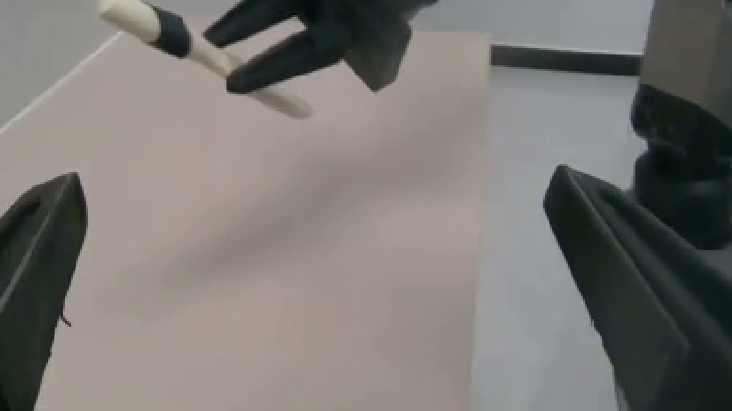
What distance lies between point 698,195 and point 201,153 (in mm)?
480

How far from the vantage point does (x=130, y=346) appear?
0.459m

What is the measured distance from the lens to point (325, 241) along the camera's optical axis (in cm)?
58.8

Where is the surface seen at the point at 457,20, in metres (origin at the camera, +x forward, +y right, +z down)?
(2.440, 0.334, -0.706)

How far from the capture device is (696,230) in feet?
1.788

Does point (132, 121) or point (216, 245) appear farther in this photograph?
point (132, 121)

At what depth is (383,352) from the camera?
0.488 m

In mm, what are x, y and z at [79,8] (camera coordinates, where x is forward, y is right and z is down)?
(858, -421, -291)

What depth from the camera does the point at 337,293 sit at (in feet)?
1.749

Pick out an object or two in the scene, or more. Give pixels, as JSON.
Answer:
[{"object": "knife", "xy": [165, 31]}]

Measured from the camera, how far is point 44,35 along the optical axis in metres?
0.786

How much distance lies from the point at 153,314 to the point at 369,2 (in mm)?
297

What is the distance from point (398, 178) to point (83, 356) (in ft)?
1.231

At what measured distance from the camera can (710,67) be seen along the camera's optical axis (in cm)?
47.6

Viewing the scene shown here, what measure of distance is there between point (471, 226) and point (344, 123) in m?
0.226

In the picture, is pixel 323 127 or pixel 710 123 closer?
pixel 710 123

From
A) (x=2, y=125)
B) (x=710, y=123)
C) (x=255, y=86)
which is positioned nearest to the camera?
(x=255, y=86)

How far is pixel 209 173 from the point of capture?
658mm
